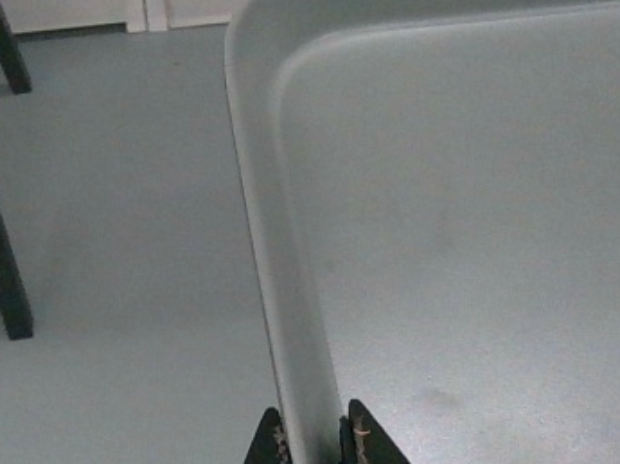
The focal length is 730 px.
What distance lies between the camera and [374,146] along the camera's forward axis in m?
0.135

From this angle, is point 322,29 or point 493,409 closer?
point 493,409

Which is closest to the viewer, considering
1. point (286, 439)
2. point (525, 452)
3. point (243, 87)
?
point (286, 439)

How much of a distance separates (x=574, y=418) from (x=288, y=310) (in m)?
0.045

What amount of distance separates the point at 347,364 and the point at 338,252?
20 millimetres

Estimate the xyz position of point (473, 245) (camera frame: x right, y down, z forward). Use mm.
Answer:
(27, 2, 125)

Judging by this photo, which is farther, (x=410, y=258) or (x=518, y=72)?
(x=518, y=72)

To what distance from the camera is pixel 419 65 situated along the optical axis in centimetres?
14.7

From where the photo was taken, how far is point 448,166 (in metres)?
0.135

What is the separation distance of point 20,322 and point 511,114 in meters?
0.976

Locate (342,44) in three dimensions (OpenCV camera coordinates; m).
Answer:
(0.006, -0.037, 0.146)

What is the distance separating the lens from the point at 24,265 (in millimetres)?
1093

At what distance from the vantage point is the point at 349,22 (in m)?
0.147

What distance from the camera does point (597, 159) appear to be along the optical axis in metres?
0.138

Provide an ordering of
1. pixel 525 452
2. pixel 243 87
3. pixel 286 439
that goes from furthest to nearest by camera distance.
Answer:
pixel 243 87 → pixel 525 452 → pixel 286 439

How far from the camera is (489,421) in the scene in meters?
0.106

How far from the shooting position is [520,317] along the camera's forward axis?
0.384ft

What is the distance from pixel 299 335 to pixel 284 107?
52 mm

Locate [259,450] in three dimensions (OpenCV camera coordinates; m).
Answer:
(-0.006, 0.025, 0.082)

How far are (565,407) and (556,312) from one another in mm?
16

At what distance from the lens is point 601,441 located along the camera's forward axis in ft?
0.348

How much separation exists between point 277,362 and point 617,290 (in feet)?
0.203
